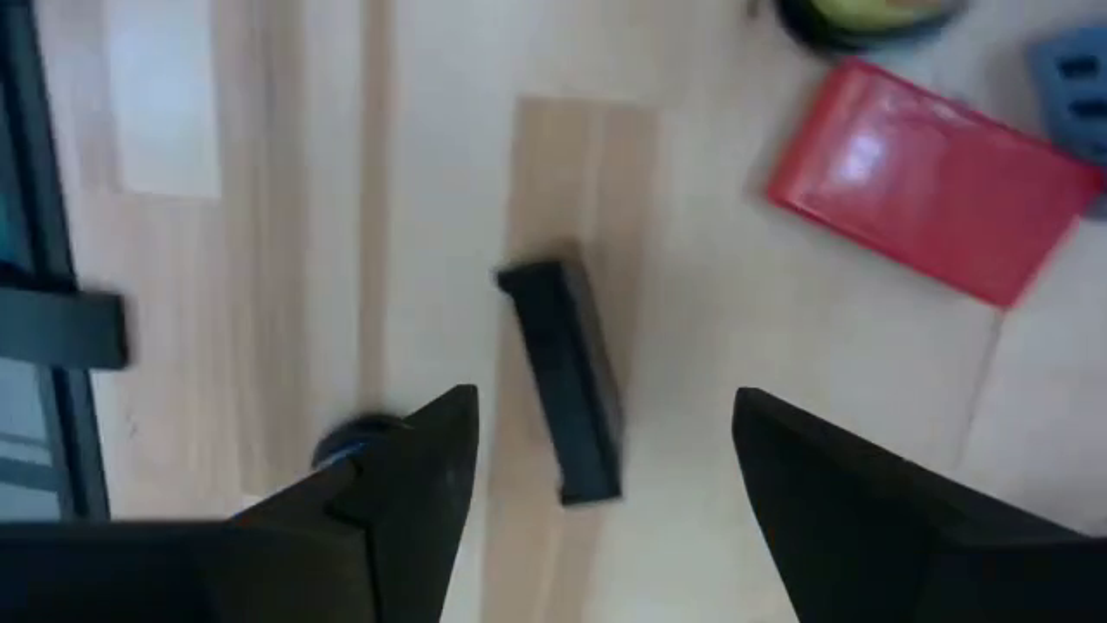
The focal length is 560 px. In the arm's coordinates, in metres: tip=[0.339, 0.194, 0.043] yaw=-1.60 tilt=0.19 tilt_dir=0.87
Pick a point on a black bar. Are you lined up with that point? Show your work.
Black bar: at (566, 404)
Where the gripper would land: (616, 353)
Gap right in the image ≈ -0.010 m
Gap up in the image ≈ -0.006 m
Image right, in the arm's axes = (cos(yaw), sin(yaw)) = (cos(-1.60), sin(-1.60)) = (-0.029, -1.000)
Image up, in the arm's axes = (-sin(yaw), cos(yaw)) = (1.000, -0.029)
Move = gap right × image right + gap up × image up = -0.010 × (-0.029, -1.000) + (-0.006) × (1.000, -0.029) = (-0.006, 0.010) m
Target = tip + move = (0.339, 0.194) + (-0.006, 0.010) = (0.333, 0.204) m
Length of the move = √((-0.006)² + 0.010²) = 0.012 m
Lined up (within 0.02 m)? 0.012 < 0.02, so yes
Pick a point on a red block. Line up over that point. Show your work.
Red block: at (936, 182)
Where the gripper would land: (616, 353)
Gap right in the image ≈ 0.069 m
Gap up in the image ≈ 0.043 m
Image right, in the arm's axes = (cos(yaw), sin(yaw)) = (cos(-1.60), sin(-1.60)) = (-0.029, -1.000)
Image up, in the arm's axes = (-sin(yaw), cos(yaw)) = (1.000, -0.029)
Move = gap right × image right + gap up × image up = 0.069 × (-0.029, -1.000) + 0.043 × (1.000, -0.029) = (0.041, -0.070) m
Target = tip + move = (0.339, 0.194) + (0.041, -0.070) = (0.380, 0.124) m
Length of the move = √(0.041² + (-0.070)²) = 0.081 m
Lined up already (within 0.02 m)? 0.081 ≥ 0.02, so no
